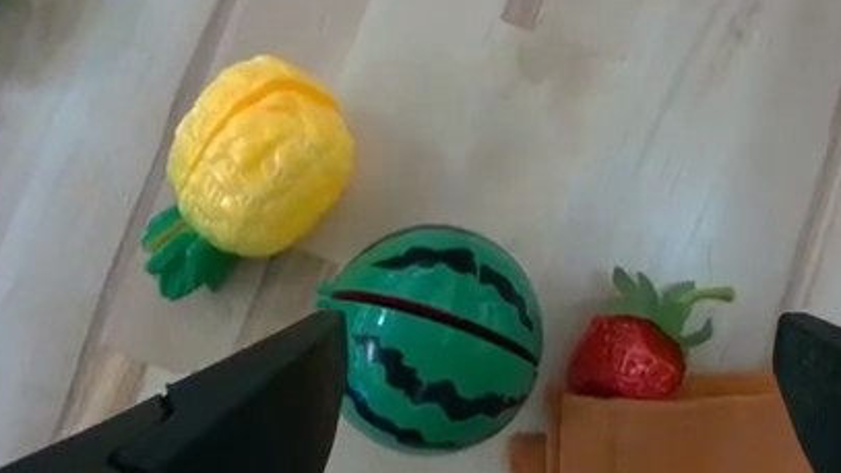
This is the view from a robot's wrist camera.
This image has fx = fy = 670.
(1) If I crop a thin strip at a time from the left side, which of the small strawberry @ (x=633, y=352) or the yellow fruit @ (x=261, y=155) stays in the picture longer?
Solution: the small strawberry
(2) From this camera angle, which side of the yellow fruit @ (x=261, y=155) should you search to find the striped watermelon @ (x=437, y=337): right or left?
Solution: right
(3) After spinning the image half a turn, is the small strawberry @ (x=633, y=352) on the right-hand side?
Solution: no
